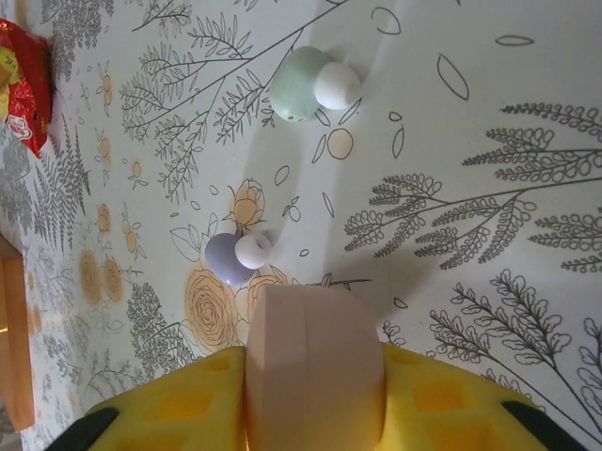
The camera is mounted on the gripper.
**Going 4 inches along the direction the fingers point: short of the red snack packet still? Return a boolean.**
true

**In the left-right direction, how far is the red snack packet from the fingers? No need to be exact.**
left 8 inches

**up or down in the picture so the gripper points at the red snack packet**
up

